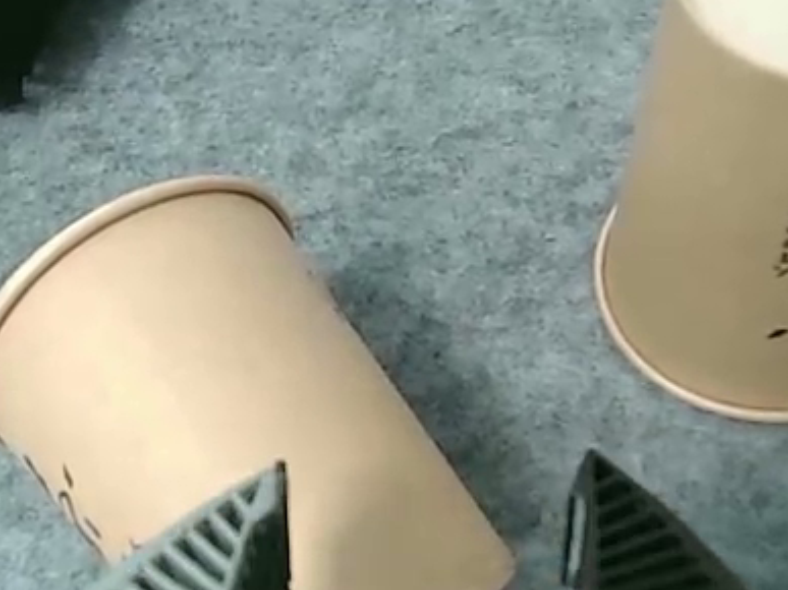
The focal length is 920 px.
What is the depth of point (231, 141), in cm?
27.0
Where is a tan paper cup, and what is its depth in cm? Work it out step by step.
Location: (165, 355)
Edges: (116, 558), (360, 343)
Span in the image = √((360 - 116)² + (558 - 343)²) = 325 px
Real span ≈ 5.7 cm
Depth = focal length · real span / span in the image = 920 · 5.7 / 325 = 16.1 cm
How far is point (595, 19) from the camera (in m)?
0.262
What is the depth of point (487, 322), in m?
0.224
